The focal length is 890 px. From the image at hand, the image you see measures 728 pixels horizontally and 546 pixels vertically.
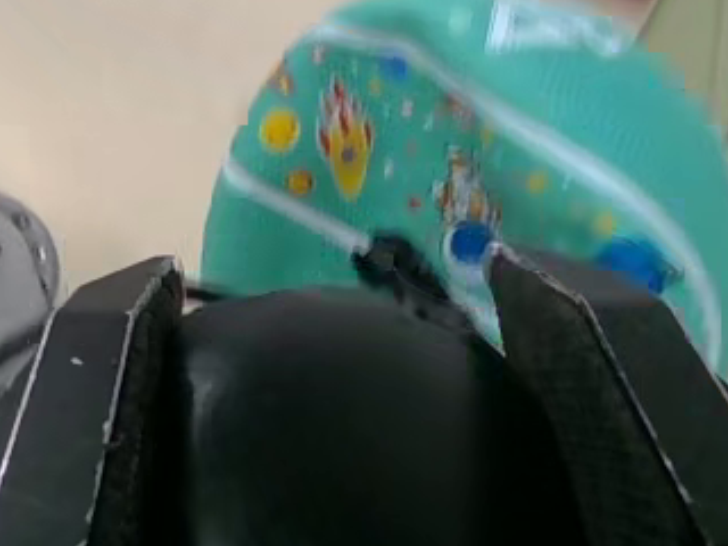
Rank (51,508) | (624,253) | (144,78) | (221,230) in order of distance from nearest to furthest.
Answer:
(51,508), (624,253), (221,230), (144,78)

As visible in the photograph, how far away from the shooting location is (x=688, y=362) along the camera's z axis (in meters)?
0.072

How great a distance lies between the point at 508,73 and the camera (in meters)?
0.248

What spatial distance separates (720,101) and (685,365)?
0.491 meters

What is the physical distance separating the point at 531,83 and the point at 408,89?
35 millimetres

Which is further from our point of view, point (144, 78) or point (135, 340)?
point (144, 78)

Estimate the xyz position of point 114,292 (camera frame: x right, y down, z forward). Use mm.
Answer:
(-23, 2, 82)

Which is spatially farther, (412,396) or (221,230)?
(221,230)

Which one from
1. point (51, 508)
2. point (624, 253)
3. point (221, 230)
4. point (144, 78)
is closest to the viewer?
point (51, 508)

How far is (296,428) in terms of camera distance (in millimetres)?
74

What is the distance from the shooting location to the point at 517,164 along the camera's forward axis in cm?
24.0

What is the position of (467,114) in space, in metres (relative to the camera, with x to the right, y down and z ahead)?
(0.028, -0.043, 0.246)

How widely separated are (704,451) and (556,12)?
0.713 feet

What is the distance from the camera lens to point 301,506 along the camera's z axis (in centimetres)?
6.9

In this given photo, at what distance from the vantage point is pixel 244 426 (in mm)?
73

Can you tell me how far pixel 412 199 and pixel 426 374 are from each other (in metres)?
0.186

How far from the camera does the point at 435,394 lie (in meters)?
0.079

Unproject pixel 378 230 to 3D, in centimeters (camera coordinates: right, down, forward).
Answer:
(0.4, -1.3, 27.3)

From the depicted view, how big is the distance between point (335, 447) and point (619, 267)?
0.572 ft

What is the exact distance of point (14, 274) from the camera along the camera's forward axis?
25.5cm

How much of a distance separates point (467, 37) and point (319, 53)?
0.048m

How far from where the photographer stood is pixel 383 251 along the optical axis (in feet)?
0.869
